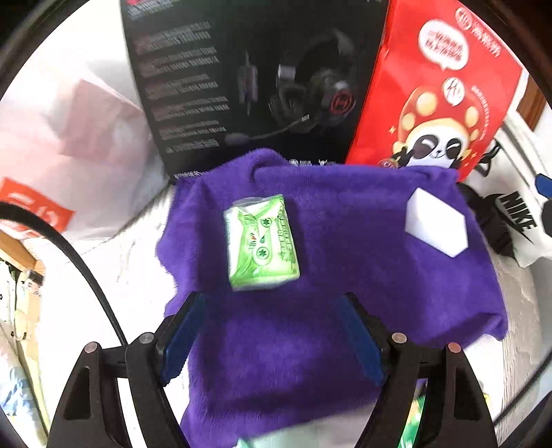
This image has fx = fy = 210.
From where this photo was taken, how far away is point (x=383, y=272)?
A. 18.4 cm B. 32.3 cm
A

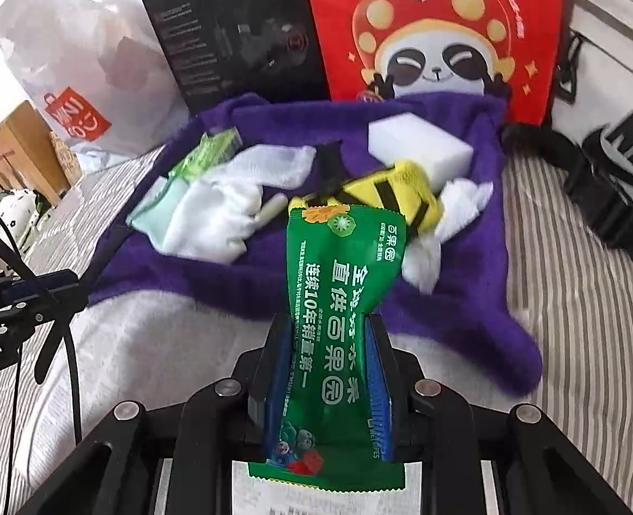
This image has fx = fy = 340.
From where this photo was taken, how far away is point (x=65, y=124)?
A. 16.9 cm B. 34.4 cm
B

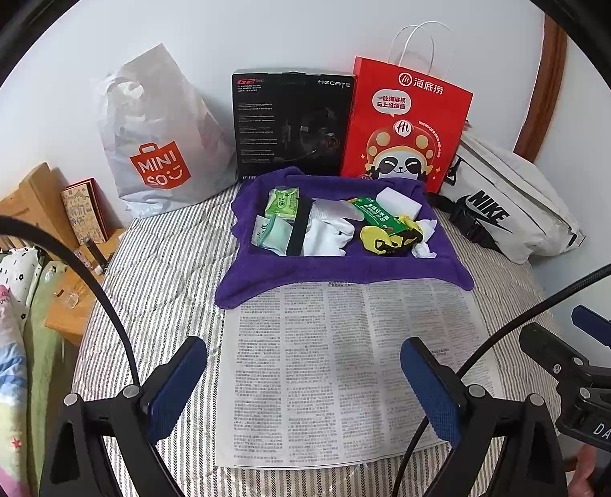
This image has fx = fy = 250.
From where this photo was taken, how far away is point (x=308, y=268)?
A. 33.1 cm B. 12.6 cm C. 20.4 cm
A

